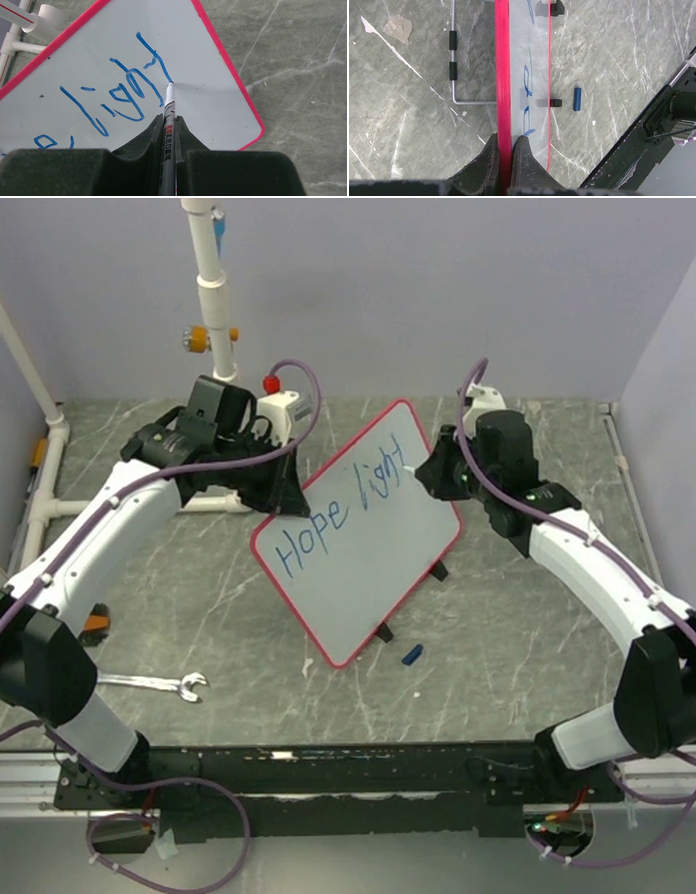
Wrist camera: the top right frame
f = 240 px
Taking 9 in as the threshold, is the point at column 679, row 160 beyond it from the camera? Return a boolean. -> true
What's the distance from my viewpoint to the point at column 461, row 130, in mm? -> That's 349 mm.
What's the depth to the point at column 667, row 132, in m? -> It's 0.520 m away.
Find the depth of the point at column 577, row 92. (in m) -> I'd say 0.424 m.
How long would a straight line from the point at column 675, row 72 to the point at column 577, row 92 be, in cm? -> The distance is about 27.7 cm.
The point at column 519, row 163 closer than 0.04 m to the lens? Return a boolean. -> false
